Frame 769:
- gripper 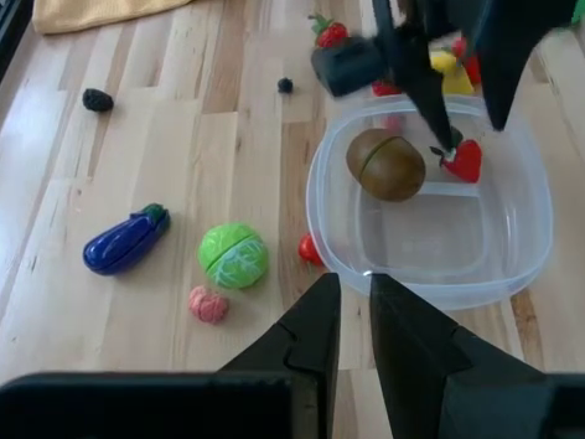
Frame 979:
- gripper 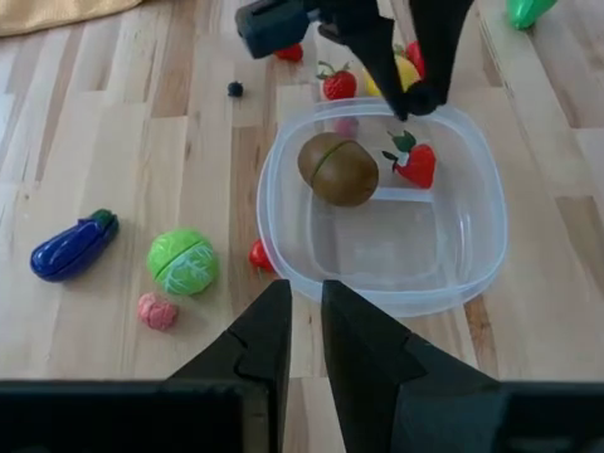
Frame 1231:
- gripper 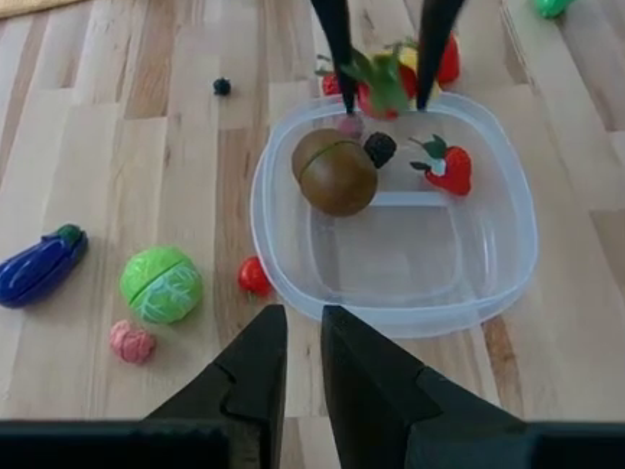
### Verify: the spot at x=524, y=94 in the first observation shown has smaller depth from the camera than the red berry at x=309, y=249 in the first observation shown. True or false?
False

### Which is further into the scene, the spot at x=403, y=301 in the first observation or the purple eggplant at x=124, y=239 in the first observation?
purple eggplant at x=124, y=239 in the first observation

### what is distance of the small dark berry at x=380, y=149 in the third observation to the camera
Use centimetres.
35.4

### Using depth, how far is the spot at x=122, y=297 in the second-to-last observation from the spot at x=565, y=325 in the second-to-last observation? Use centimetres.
32.7

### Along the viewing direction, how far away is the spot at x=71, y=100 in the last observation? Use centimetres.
39.7

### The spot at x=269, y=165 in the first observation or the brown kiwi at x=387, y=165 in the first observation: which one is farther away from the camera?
spot at x=269, y=165 in the first observation

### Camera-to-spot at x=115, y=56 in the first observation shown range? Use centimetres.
46.4

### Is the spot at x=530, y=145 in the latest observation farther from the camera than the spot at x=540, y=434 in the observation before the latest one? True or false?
True

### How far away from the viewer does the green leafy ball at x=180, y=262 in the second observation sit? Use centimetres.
28.6

